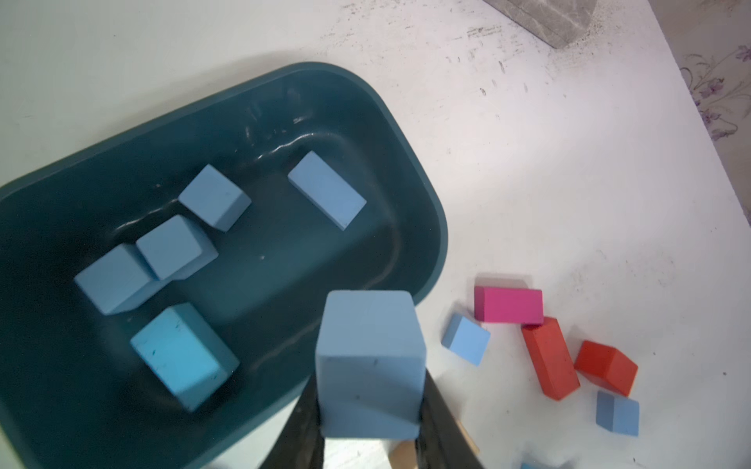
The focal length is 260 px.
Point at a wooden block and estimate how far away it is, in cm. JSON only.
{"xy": [502, 305], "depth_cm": 23.2}
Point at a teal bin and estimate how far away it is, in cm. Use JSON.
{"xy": [90, 411], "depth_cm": 14.7}
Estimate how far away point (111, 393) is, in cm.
16.3
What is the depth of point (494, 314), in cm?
23.0
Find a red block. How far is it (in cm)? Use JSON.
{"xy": [543, 337], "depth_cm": 23.5}
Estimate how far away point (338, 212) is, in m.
0.211
